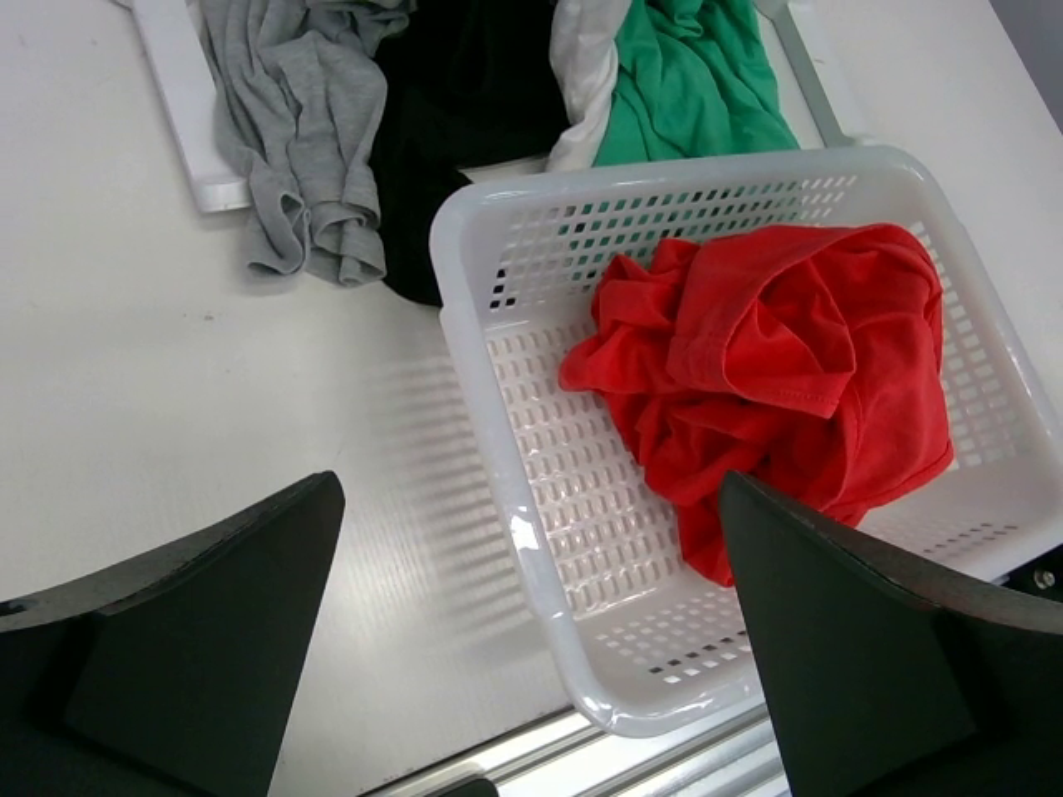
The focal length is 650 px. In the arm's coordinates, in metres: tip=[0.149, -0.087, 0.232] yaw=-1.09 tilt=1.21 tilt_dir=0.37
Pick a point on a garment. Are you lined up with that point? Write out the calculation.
Garment: at (773, 352)
Where the gripper would land, going straight down: (419, 562)
Error right in the image ~ 0.157 m
Error up in the image ~ 0.096 m
Image right, in the arm's axes = (cos(yaw), sin(yaw)) = (cos(-1.09), sin(-1.09)) = (0.462, -0.887)
Image up, in the arm's axes = (-sin(yaw), cos(yaw)) = (0.887, 0.462)
Move = error right * image right + error up * image up = 0.157 * (0.462, -0.887) + 0.096 * (0.887, 0.462) = (0.158, -0.095) m
New position = tip + move = (0.149, -0.087) + (0.158, -0.095) = (0.307, -0.182) m
Length of the move = sqrt(0.158**2 + (-0.095)**2) = 0.184 m
Lined up (within 0.02 m)? 0.184 >= 0.02, so no
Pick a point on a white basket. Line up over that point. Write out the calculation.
White basket: at (648, 638)
Where the gripper would land, going straight down: (419, 562)
Error right in the image ~ 0.116 m
Error up in the image ~ -0.040 m
Image right, in the arm's axes = (cos(yaw), sin(yaw)) = (cos(-1.09), sin(-1.09)) = (0.462, -0.887)
Image up, in the arm's axes = (-sin(yaw), cos(yaw)) = (0.887, 0.462)
Move = error right * image right + error up * image up = 0.116 * (0.462, -0.887) + (-0.040) * (0.887, 0.462) = (0.018, -0.121) m
New position = tip + move = (0.149, -0.087) + (0.018, -0.121) = (0.167, -0.208) m
Length of the move = sqrt(0.018**2 + (-0.121)**2) = 0.122 m
Already lined up (within 0.02 m)? 0.122 >= 0.02, so no
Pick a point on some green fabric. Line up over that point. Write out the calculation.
Green fabric: at (695, 92)
Where the gripper would land, going straight down: (419, 562)
Error right in the image ~ 0.166 m
Error up in the image ~ 0.318 m
Image right, in the arm's axes = (cos(yaw), sin(yaw)) = (cos(-1.09), sin(-1.09)) = (0.462, -0.887)
Image up, in the arm's axes = (-sin(yaw), cos(yaw)) = (0.887, 0.462)
Move = error right * image right + error up * image up = 0.166 * (0.462, -0.887) + 0.318 * (0.887, 0.462) = (0.359, 0.000) m
New position = tip + move = (0.149, -0.087) + (0.359, 0.000) = (0.508, -0.087) m
Length of the move = sqrt(0.359**2 + 0.000**2) = 0.359 m
Already lined up (within 0.02 m)? 0.359 >= 0.02, so no
